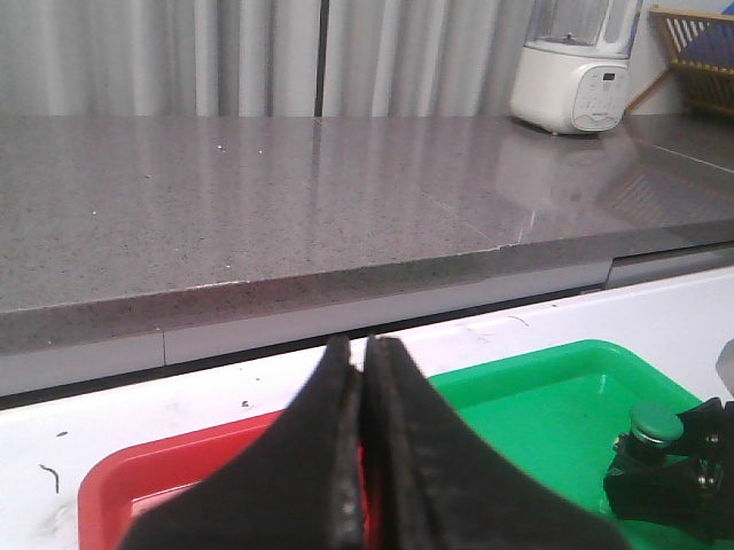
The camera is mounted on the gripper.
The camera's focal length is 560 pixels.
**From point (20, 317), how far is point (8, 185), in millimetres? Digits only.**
310

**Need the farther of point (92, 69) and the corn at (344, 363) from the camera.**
not in view

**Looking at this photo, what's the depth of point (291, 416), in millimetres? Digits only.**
85

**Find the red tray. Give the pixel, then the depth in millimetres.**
(173, 481), 422 mm

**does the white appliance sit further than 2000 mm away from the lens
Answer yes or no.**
no

